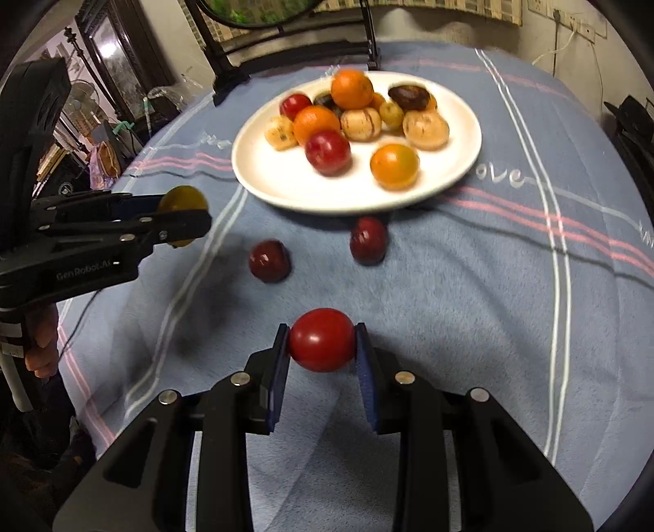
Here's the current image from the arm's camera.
gripper opening for the plum located at 270,261:
31 millimeters
